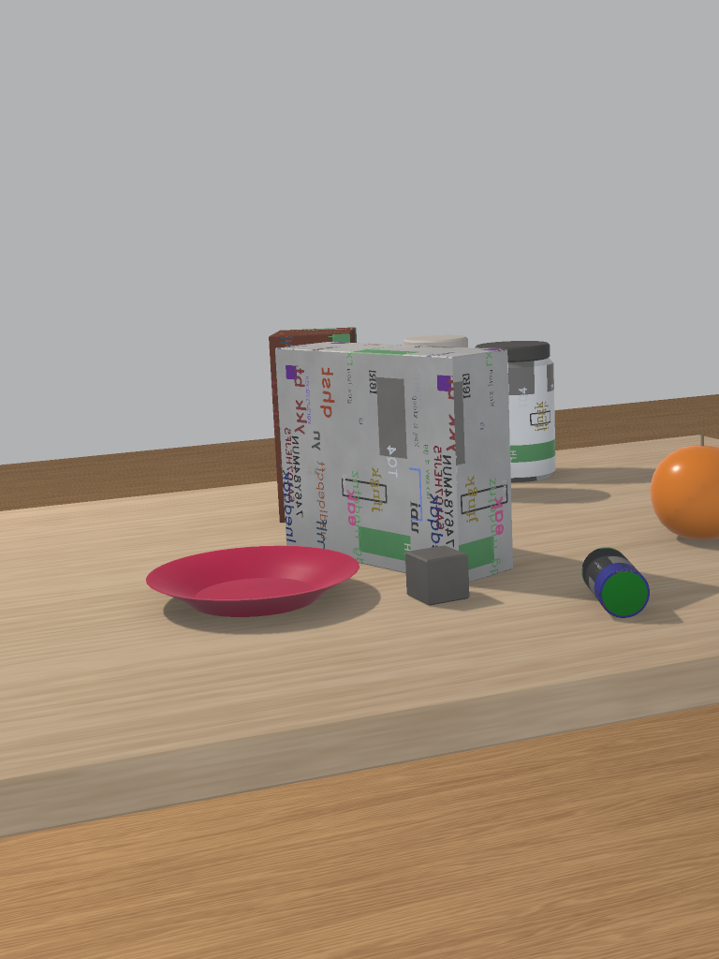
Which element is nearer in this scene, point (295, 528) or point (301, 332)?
point (295, 528)

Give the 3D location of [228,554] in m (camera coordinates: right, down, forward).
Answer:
(-0.100, 0.058, 1.003)

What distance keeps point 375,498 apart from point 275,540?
0.148m

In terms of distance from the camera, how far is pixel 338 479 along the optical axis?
103.3 cm

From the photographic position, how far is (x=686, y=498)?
40.10 inches

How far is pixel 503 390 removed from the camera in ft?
3.155

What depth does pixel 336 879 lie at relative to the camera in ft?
5.902

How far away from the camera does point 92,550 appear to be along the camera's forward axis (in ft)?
3.667

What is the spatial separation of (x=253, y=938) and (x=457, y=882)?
29.4cm

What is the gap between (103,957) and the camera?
1.631 m

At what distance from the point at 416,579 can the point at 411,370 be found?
0.154 m

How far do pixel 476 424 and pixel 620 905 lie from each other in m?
0.988

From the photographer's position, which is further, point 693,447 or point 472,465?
point 693,447

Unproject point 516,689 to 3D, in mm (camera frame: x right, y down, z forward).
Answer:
(88, 118, 734)

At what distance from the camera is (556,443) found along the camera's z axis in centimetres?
527.6

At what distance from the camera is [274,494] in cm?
131.9

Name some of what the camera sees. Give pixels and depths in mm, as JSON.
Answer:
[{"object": "battery", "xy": [615, 582], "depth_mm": 851}, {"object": "plate", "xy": [253, 579], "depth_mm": 982}]

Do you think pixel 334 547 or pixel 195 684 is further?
pixel 334 547
